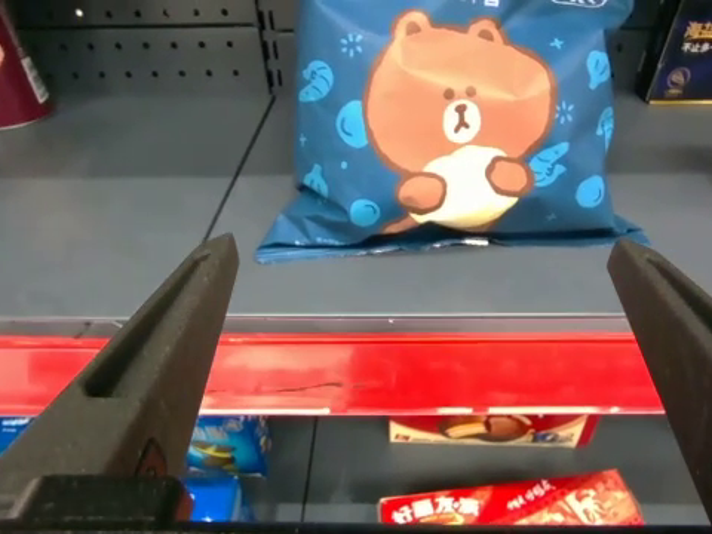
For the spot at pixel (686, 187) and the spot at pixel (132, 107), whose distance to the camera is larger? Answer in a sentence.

In this photo, of the spot at pixel (686, 187) and the spot at pixel (132, 107), the more distant one is the spot at pixel (132, 107).

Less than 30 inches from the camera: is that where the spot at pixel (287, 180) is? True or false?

True

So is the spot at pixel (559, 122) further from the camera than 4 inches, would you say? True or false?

True

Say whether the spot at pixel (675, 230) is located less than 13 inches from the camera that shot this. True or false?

True

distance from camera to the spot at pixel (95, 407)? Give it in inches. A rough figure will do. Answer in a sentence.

The distance from the camera to the spot at pixel (95, 407) comes out to 3 inches.

